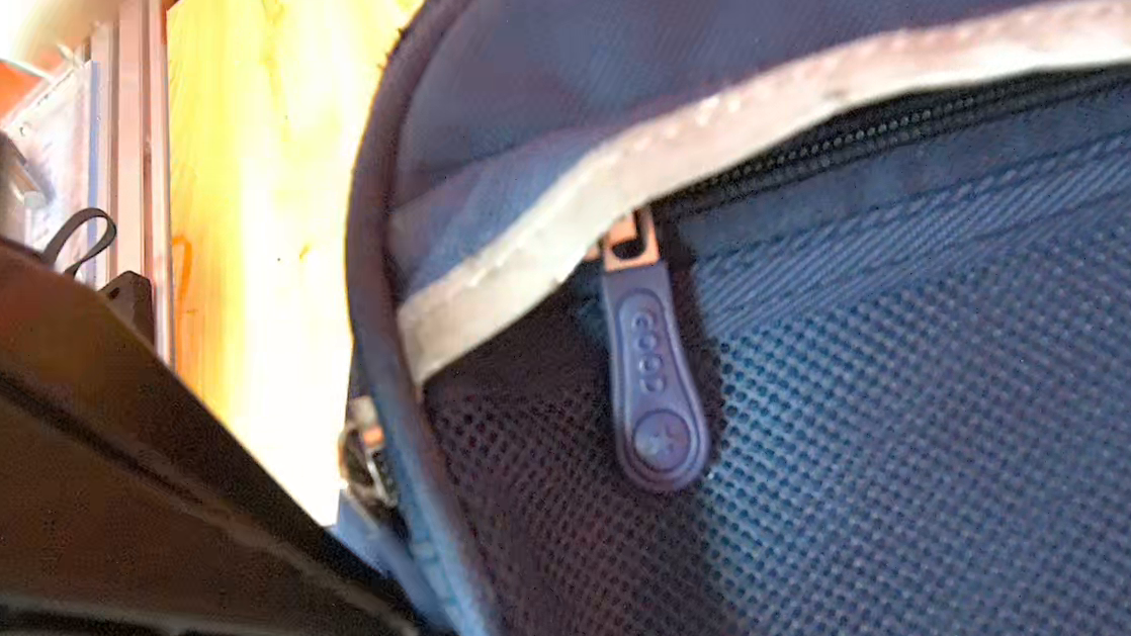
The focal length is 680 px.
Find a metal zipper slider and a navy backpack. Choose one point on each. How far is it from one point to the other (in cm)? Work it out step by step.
Metal zipper slider: pixel (662, 434), depth ≈ 9.9 cm
Navy backpack: pixel (951, 443), depth ≈ 9.5 cm
Offset across the image ≈ 4.0 cm
Depth offset = 9.9 - 9.5 = 0.4 cm
Straight-line distance = √(offset across the image² + depth offset²) = √(4.0² + 0.4²) = 4.0 cm
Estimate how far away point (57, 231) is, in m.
0.408
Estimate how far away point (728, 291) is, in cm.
10.0
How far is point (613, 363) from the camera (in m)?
0.098
